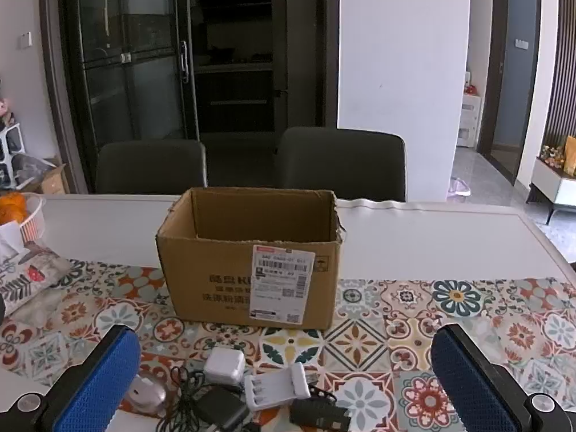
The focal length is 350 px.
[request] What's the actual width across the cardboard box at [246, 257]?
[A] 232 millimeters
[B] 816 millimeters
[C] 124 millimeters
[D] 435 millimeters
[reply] A
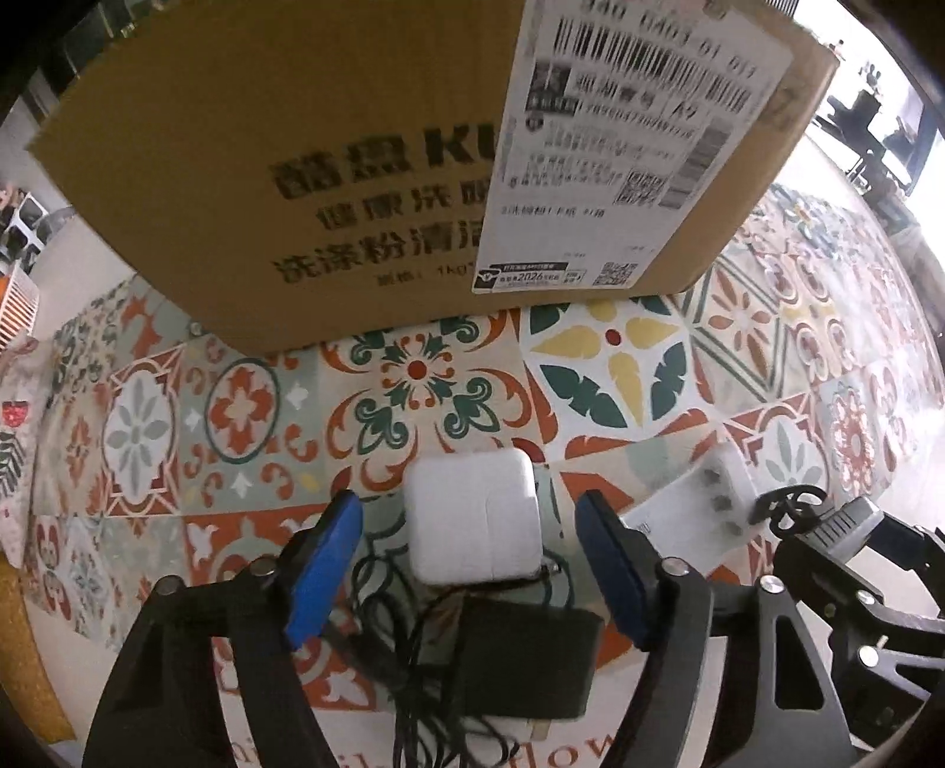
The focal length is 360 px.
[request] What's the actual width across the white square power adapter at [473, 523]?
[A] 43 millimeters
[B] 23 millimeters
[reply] A
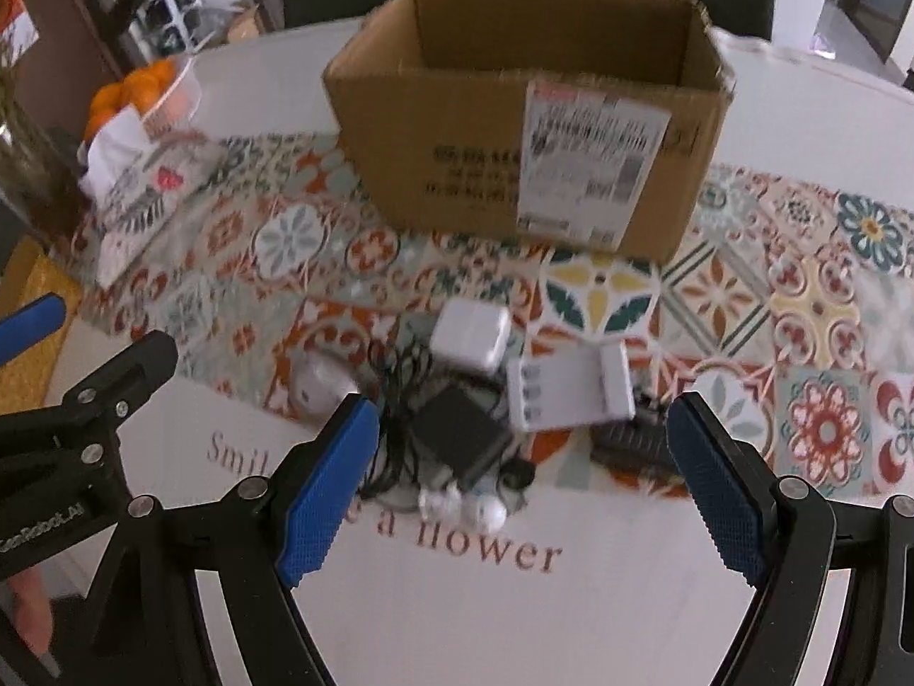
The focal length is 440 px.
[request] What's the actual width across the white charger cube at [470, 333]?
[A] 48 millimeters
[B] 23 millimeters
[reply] A
